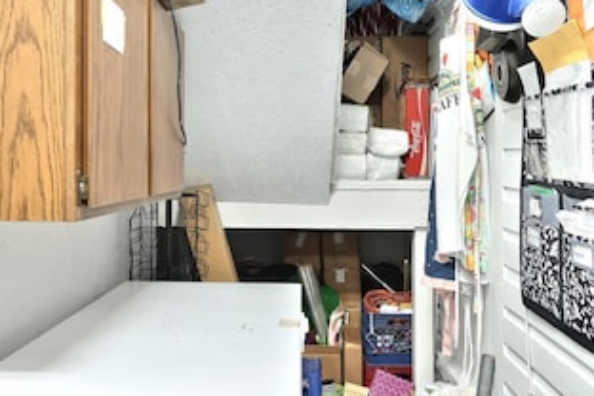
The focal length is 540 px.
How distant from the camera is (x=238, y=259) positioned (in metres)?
3.75

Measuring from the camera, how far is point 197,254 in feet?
8.93

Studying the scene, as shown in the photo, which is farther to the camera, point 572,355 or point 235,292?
point 235,292

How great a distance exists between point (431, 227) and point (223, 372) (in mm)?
1599

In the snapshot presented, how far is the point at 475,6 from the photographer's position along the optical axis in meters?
1.43

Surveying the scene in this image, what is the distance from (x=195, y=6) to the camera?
1950mm

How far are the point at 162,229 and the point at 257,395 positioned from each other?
1661mm

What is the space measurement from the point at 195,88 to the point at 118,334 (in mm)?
1199

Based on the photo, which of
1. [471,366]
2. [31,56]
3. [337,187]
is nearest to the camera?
[31,56]

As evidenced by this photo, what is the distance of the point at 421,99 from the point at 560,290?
1726 mm

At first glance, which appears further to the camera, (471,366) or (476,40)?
(471,366)

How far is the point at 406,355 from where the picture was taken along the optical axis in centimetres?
315

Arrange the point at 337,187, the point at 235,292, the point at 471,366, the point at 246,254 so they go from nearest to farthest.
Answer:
the point at 235,292 < the point at 471,366 < the point at 337,187 < the point at 246,254

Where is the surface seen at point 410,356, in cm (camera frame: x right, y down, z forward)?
(63, 90, 315)

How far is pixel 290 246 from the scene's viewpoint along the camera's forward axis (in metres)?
3.58

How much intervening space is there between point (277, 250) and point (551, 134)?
2580mm

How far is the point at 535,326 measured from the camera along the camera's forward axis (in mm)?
1678

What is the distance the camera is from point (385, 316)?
3.15 meters

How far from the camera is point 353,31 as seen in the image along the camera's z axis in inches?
135

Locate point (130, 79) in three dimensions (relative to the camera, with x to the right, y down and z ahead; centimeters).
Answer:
(-42, -30, 131)

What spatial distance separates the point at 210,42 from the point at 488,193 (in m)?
1.23

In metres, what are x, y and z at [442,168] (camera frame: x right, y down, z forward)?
(0.60, -0.13, 2.29)

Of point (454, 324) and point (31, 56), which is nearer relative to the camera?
point (31, 56)
